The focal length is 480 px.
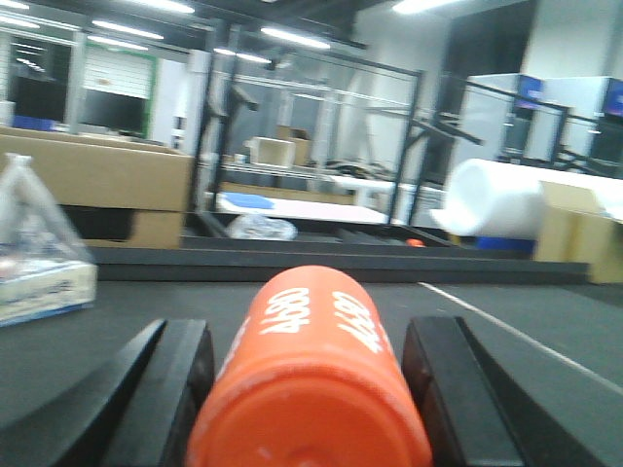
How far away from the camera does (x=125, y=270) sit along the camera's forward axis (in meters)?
1.046

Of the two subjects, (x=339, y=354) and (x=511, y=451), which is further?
(x=339, y=354)

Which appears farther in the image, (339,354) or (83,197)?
(83,197)

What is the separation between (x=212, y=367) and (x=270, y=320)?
0.017 metres

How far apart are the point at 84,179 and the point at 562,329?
1.146 meters

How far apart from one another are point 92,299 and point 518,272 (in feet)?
4.016

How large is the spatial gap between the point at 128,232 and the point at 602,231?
1548 mm

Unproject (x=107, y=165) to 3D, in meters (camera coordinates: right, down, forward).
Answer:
(-0.397, -0.095, 0.994)

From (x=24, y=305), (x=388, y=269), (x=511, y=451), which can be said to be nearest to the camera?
(x=511, y=451)

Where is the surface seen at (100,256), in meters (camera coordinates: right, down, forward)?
(-0.419, 0.093, 1.015)

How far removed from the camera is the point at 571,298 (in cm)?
146.2

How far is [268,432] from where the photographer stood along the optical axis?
90 mm

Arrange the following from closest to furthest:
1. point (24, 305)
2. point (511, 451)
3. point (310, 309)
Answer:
point (511, 451)
point (310, 309)
point (24, 305)

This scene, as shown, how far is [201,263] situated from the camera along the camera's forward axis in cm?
112.0

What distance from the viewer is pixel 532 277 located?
1.541 m

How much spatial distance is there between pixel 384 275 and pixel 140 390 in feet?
4.101

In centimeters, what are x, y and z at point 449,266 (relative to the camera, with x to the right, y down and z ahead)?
(43.7, 15.9, 141.3)

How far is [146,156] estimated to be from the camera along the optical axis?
1.021 metres

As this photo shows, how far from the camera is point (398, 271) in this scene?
1322 mm

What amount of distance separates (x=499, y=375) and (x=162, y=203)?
3.481 ft

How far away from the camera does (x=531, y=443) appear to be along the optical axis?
73 millimetres

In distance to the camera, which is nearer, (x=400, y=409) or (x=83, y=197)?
(x=400, y=409)

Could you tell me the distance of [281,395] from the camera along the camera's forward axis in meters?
0.091
